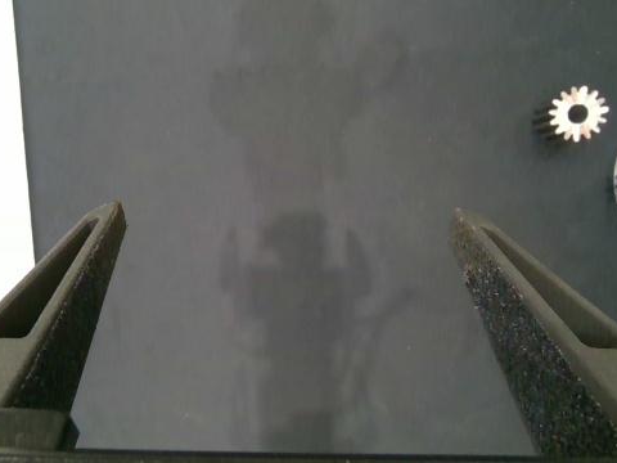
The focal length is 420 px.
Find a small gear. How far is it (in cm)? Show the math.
Location: (567, 120)
Opposite edges: (559, 99), (586, 138)
Apparent span = √((586 − 559)² + (138 − 99)²) = 47 px
True span ≈ 3.7 cm
Depth = focal length × true span / apparent span = 420 × 3.7 / 47 = 33.1 cm
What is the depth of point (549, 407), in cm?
8.1
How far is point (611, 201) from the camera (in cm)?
34.5
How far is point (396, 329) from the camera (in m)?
0.37
